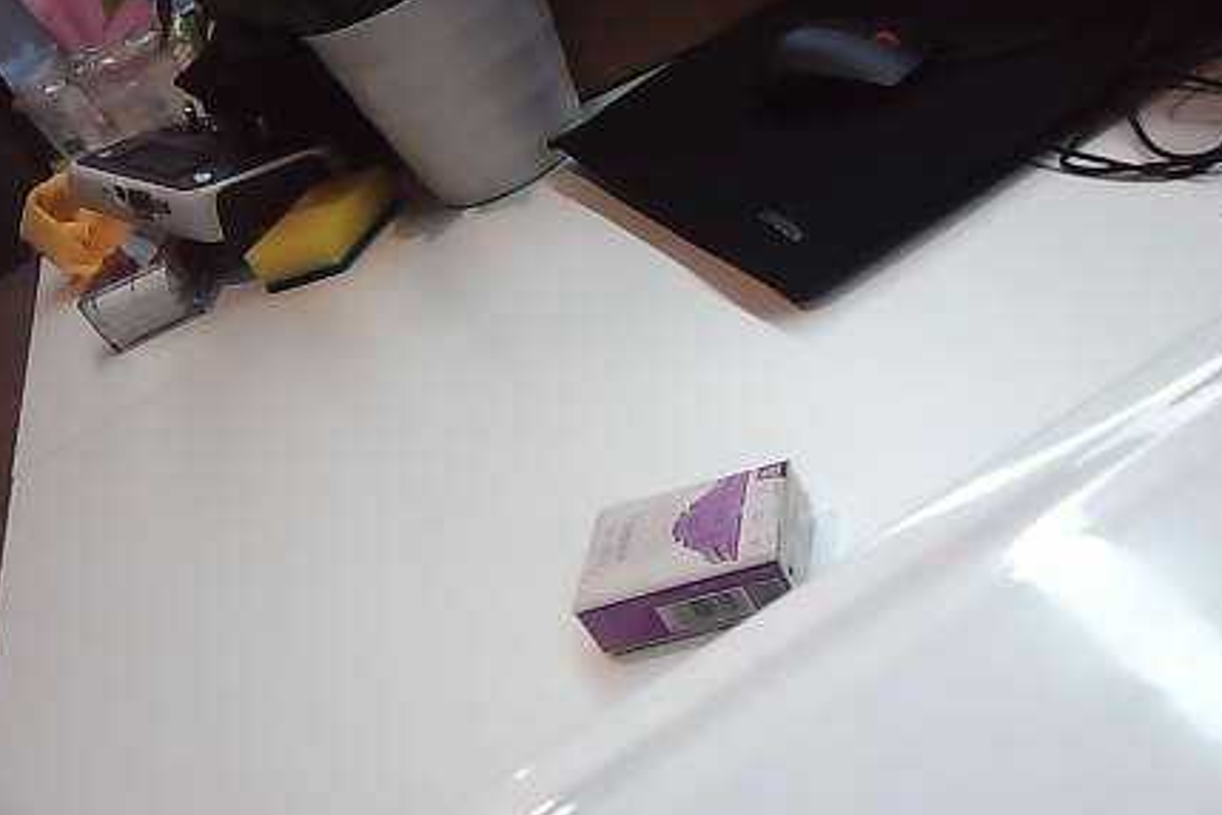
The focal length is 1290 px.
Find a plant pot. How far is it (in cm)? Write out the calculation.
Position in the image: (460, 72)
Opposite edges: (380, 128), (555, 37)
Size in pixels = √((555 − 380)² + (128 − 37)²) = 197 px
True size ≈ 12.8 cm
Depth = focal length × true size ÷ size in pixels = 1290 × 12.8 ÷ 197 = 83.8 cm
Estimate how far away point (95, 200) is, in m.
0.97
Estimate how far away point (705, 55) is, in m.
0.83
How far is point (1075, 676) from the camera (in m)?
0.35
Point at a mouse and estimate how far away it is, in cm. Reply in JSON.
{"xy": [813, 52], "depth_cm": 68.0}
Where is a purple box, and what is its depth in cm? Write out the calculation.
Position in the image: (687, 562)
Opposite edges: (579, 591), (810, 529)
Size in pixels = √((810 − 579)² + (591 − 529)²) = 239 px
True size ≈ 8.0 cm
Depth = focal length × true size ÷ size in pixels = 1290 × 8.0 ÷ 239 = 43.2 cm
